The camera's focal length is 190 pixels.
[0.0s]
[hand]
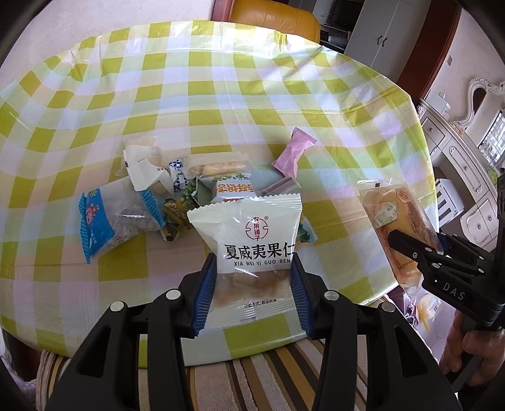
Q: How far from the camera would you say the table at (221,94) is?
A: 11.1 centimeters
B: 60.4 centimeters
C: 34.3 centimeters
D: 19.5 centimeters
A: C
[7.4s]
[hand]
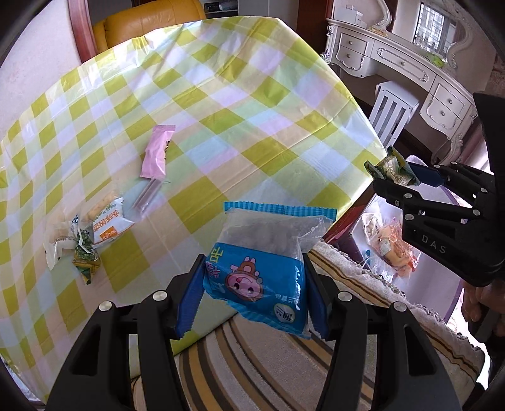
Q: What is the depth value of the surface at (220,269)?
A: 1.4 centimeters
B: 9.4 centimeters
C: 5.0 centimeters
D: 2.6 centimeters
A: B
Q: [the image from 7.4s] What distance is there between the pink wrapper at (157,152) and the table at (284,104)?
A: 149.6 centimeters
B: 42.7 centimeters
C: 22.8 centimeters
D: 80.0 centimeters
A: C
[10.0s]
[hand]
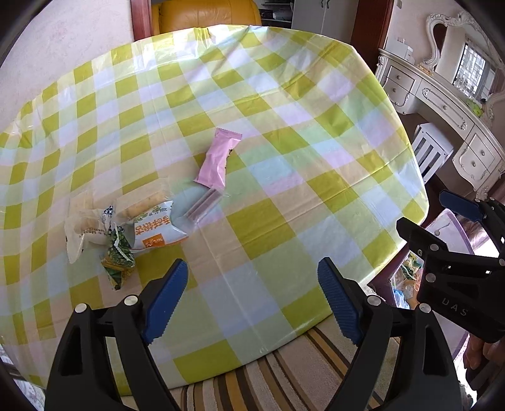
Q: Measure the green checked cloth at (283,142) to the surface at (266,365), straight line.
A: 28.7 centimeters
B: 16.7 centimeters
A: A
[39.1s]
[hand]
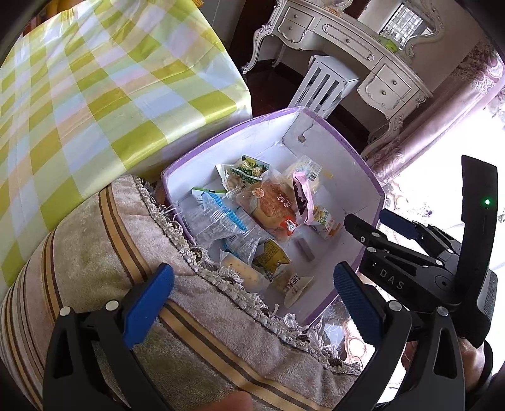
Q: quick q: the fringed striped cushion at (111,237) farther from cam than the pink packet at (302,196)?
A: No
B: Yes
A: A
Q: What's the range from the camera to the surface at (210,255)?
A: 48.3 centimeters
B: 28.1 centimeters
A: B
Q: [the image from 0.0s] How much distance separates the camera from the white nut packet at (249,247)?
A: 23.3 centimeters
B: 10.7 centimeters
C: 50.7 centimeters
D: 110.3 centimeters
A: B
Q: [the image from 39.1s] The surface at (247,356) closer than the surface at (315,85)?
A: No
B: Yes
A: B
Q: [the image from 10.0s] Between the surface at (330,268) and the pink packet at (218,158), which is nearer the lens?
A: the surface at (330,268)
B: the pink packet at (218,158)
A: A
